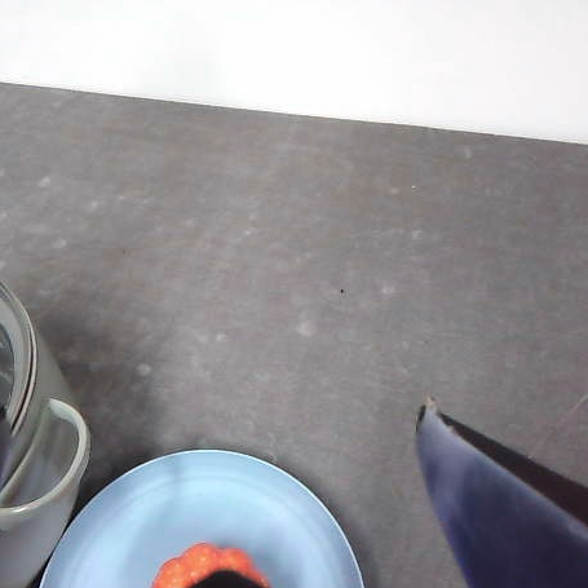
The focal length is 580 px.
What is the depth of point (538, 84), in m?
0.627
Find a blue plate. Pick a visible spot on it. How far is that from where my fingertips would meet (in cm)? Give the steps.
Where the fingertips would meet: at (215, 421), depth ≈ 13.4 cm
Blue plate: at (221, 498), depth ≈ 41.0 cm
Forward = object depth − fingertip depth = 41.0 − 13.4 = 27.6 cm
Right of the fingertips ≈ 0.4 cm
Down from the fingertips ≈ 10.7 cm
Total distance = √(forward² + right² + down²) = √(27.6² + 0.4² + 10.7²) = 29.6 cm
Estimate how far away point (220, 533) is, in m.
0.397
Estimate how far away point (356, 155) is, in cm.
67.0
